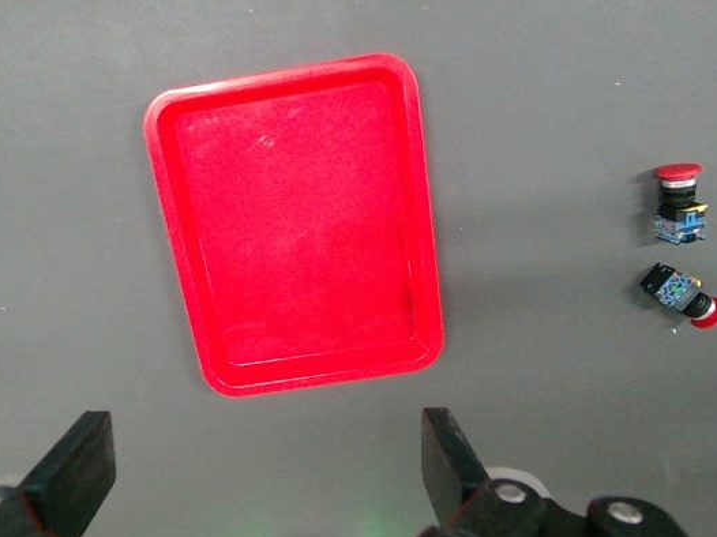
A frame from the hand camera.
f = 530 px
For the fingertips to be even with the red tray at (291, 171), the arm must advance 0.394 m.
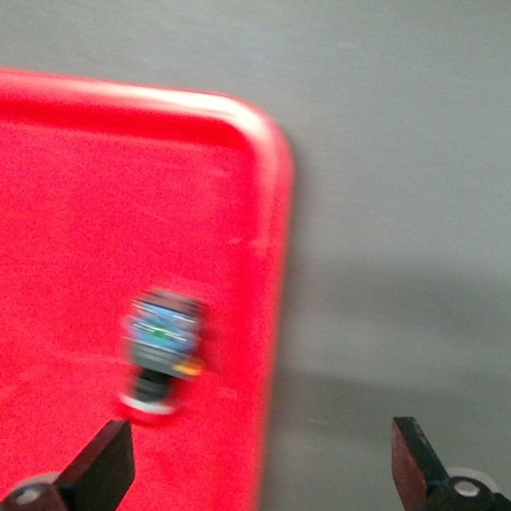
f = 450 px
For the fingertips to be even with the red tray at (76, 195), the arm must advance 0.106 m.
